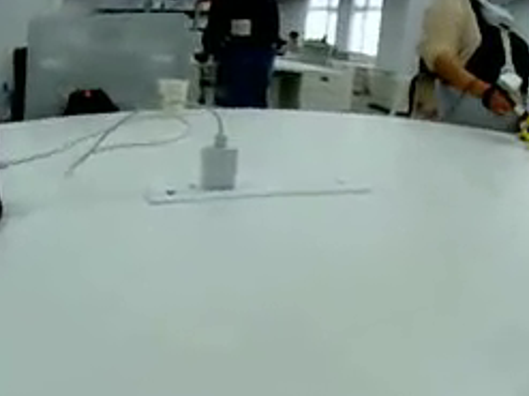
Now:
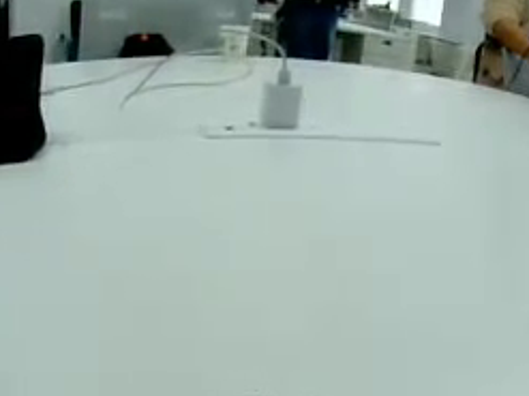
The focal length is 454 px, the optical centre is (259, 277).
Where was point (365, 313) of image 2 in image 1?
[303, 366]
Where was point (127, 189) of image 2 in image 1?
[83, 261]
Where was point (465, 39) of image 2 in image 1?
[400, 69]
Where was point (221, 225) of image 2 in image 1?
[171, 293]
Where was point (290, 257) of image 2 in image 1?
[234, 320]
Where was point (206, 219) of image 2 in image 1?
[157, 288]
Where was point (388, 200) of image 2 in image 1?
[323, 254]
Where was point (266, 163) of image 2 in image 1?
[209, 226]
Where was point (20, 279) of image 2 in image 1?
out of view
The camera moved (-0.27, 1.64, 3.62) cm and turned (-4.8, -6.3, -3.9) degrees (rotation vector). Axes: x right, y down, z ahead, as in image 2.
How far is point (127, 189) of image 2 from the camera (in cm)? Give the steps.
Match in image 1: (83, 261)
Lens distortion: too large to triangulate
Depth by eye ≈ 35.6 cm
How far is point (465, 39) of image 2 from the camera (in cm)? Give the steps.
Match in image 1: (400, 69)
Lens distortion: too large to triangulate
Depth by eye ≈ 497.1 cm
